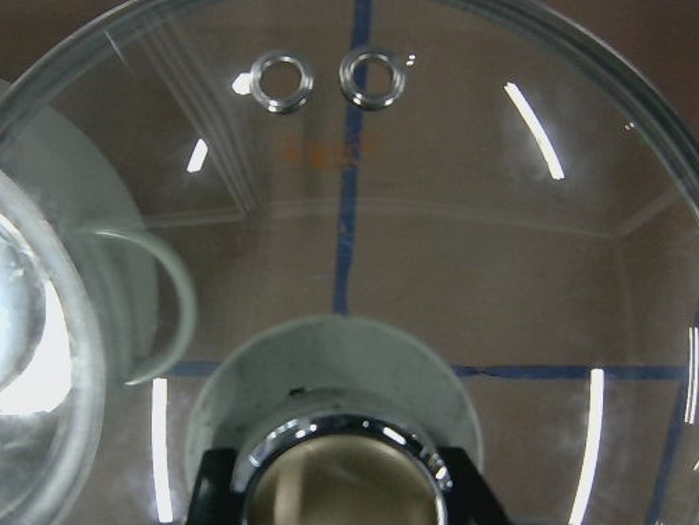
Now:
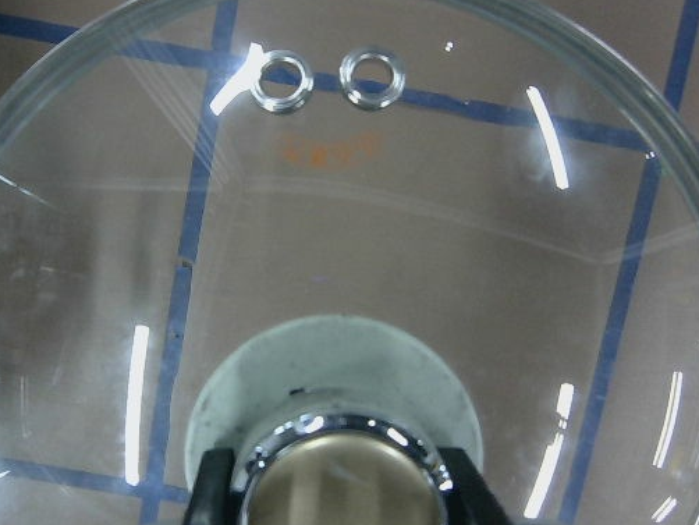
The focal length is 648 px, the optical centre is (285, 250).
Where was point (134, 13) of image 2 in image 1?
moved
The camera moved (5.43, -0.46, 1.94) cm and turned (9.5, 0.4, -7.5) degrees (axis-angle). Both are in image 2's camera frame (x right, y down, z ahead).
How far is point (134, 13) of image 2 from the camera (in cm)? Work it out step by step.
Match in image 1: it moved, so can't triangulate
Depth by eye ≈ 17.5 cm
